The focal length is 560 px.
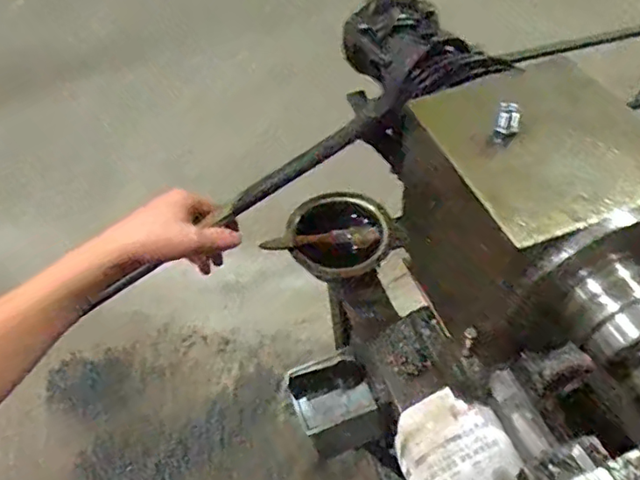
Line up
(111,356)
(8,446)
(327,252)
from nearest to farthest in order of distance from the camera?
(327,252), (8,446), (111,356)

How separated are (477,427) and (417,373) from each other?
0.116 meters

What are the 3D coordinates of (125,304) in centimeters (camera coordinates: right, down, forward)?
(-49.8, 16.5, 144.5)

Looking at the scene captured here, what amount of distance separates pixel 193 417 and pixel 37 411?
0.371 m

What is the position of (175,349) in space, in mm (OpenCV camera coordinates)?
(-393, 296, 1532)

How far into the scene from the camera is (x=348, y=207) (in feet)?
2.373

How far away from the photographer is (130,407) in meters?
1.421

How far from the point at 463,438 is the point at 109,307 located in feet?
3.609

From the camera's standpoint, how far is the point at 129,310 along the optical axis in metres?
1.462

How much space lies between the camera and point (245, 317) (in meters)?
1.724

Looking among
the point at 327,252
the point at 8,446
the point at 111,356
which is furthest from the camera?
the point at 111,356

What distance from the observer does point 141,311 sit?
147.6cm

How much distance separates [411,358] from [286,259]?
3.507ft

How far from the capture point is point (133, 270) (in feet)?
1.606

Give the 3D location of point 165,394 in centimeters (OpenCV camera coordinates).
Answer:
(-39.5, 39.4, 143.8)

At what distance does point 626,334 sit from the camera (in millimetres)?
381

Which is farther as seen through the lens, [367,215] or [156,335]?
[156,335]

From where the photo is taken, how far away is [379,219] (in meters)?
0.723

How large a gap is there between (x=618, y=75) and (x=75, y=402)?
134.9 centimetres

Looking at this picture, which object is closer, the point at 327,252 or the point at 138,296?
the point at 327,252

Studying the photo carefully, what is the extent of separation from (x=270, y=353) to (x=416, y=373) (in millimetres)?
893

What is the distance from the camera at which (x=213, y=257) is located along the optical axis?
1.834ft

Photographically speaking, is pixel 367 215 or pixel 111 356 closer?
pixel 367 215
